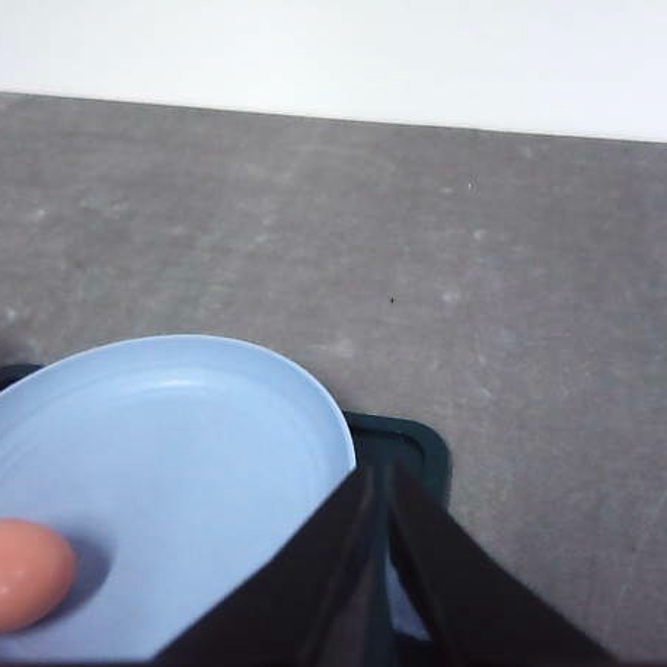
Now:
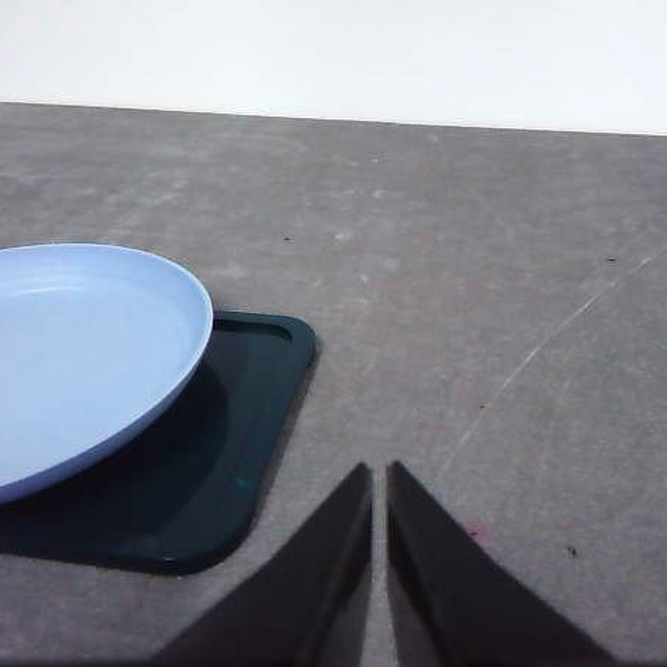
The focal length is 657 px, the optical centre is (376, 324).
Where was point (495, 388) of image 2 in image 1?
[644, 522]
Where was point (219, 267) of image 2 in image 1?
[328, 340]
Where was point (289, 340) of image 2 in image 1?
[421, 454]
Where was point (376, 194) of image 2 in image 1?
[477, 235]
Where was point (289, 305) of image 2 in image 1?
[409, 396]
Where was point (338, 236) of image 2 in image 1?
[445, 297]
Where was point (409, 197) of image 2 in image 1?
[513, 240]
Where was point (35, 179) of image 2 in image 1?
[121, 212]
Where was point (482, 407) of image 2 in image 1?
[633, 548]
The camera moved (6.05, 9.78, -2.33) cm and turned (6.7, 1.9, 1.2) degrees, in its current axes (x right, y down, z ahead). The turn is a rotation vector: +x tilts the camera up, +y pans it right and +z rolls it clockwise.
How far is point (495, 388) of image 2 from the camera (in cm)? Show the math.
Match in image 1: (644, 522)
Lens distortion: small
Without the rotation = (644, 522) rotated by (-6.7, -1.9, -1.2) degrees = (635, 600)
Parallax in y = 600 − 388 = 212 px
Pixels from centre = 600 − 324 = 276 px
Depth = (focal length × move down − pixels from centre × move ahead) / parallax = (657 × 9.78 − 276 × (-2.33)) / 212 = (6425.46 − (-643.08)) / 212 = 7068.54 / 212 = 33.3 cm
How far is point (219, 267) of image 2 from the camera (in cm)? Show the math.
Match in image 1: (328, 340)
Lens distortion: small
Without the rotation = (328, 340) rotated by (-6.7, -1.9, -1.2) degrees = (307, 419)
Parallax in y = 419 − 267 = 152 px
Pixels from centre = 419 − 324 = 95 px
Depth = (focal length × move down − pixels from centre × move ahead) / parallax = (657 × 9.78 − 95 × (-2.33)) / 152 = (6425.46 − (-221.35)) / 152 = 6646.81 / 152 = 43.7 cm
